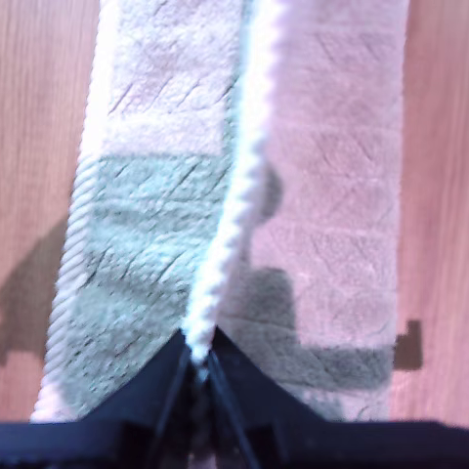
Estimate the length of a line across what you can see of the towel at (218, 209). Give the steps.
Physical size ≈ 14.2 cm
Edges: (71, 205), (396, 216)
Size in pixels = √((396 − 71)² + (216 − 205)²) = 325 px
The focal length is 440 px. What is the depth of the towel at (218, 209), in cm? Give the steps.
Depth = focal length × physical size / size in pixels = 440 × 14.2 / 325 = 19.2 cm
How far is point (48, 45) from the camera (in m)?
0.226
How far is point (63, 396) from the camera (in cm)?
19.9
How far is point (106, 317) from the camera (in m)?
0.199
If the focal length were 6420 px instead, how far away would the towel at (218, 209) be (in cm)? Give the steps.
Depth = focal length × physical size / size in pixels = 6420 × 14.2 / 325 = 280.5 cm
